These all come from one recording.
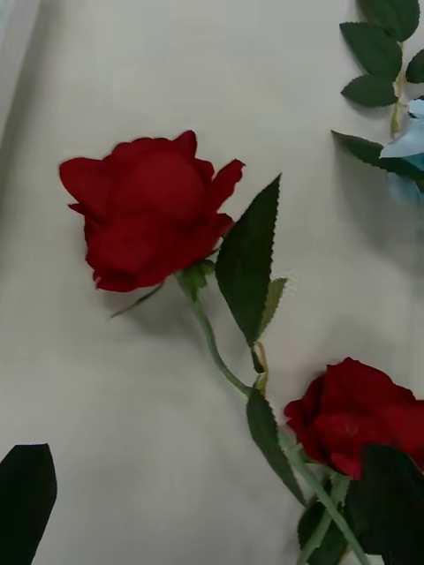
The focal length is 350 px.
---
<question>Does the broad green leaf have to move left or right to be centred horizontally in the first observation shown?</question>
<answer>left</answer>
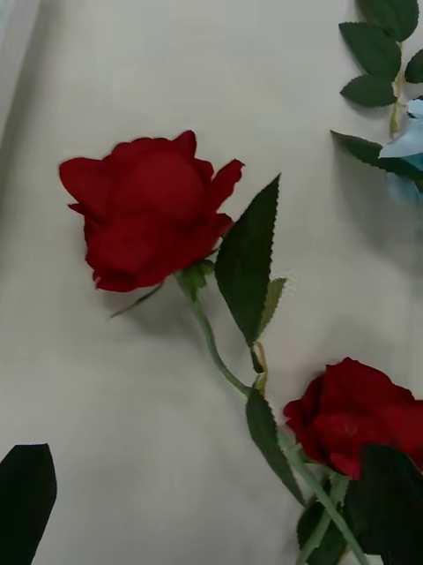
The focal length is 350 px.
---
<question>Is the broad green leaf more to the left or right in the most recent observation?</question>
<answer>right</answer>
